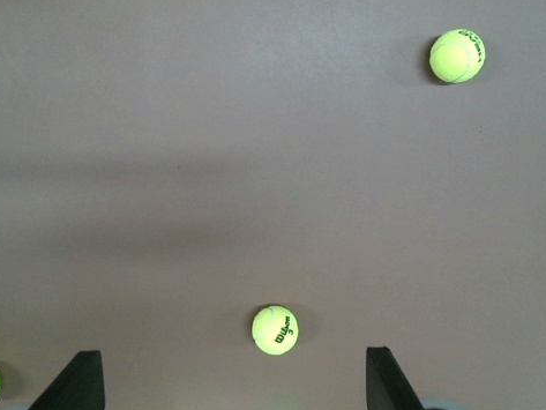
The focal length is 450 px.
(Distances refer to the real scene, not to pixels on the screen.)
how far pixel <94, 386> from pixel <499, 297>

Measured in 3D, the distance from pixel <94, 386> to pixel <499, 297> is 701 millimeters.

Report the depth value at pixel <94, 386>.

The z-distance from the camera to pixel <94, 386> is 143 millimeters.

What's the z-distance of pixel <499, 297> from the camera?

The scene depth at pixel <499, 297> is 705 millimeters.

